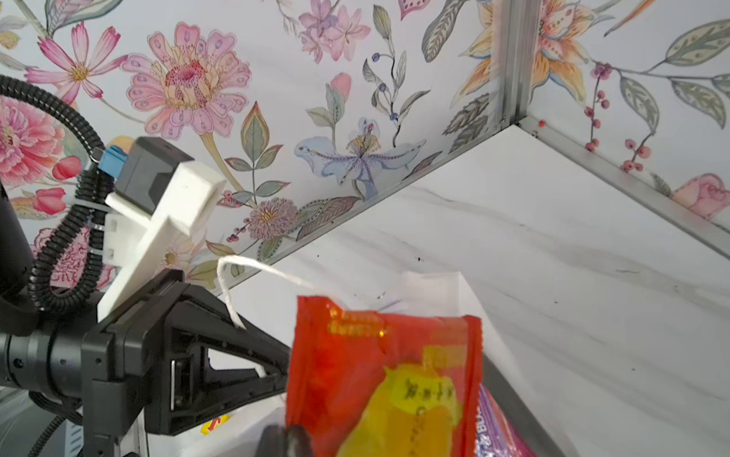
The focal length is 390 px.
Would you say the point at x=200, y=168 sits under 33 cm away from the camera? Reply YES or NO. YES
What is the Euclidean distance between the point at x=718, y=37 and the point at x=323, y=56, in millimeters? approx. 404 mm
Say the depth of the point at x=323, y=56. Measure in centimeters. approx. 51.9 cm
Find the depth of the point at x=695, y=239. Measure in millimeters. approx. 541 mm
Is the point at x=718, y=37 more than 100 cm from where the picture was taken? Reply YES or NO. NO
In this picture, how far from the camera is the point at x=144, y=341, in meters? approx. 0.165 m
